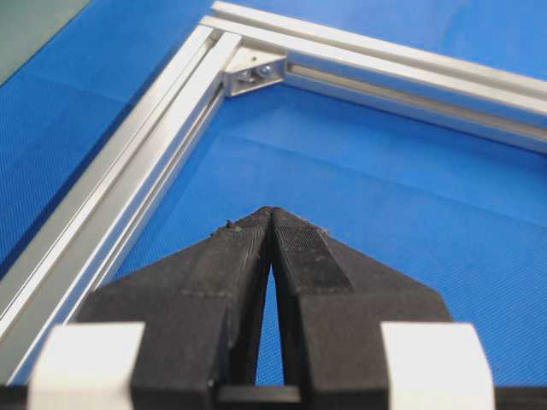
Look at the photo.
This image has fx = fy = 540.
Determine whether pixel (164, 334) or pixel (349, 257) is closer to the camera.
pixel (164, 334)
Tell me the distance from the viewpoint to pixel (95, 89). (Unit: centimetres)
about 34.3 centimeters
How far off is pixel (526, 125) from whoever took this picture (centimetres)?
about 31.7 centimeters
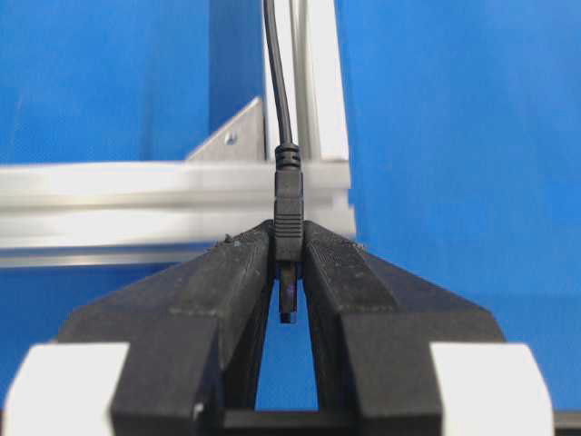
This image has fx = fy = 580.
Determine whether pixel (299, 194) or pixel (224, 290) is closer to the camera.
pixel (224, 290)
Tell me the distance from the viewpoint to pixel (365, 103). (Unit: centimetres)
about 25.4 centimeters
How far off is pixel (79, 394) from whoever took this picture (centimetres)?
about 6.3 centimeters
